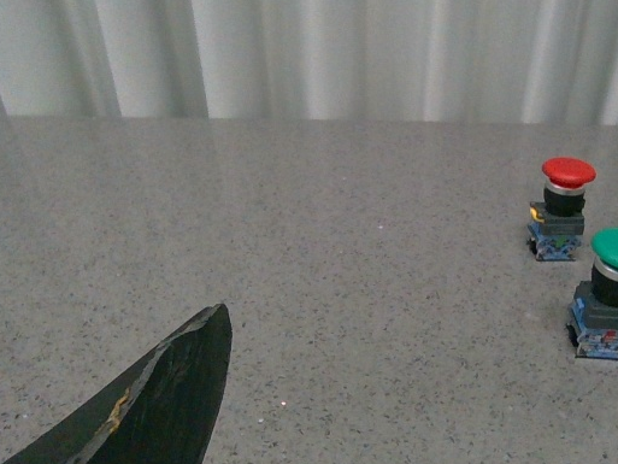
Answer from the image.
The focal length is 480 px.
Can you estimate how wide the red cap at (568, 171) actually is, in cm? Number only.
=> 3.7
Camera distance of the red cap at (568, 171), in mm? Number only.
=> 353
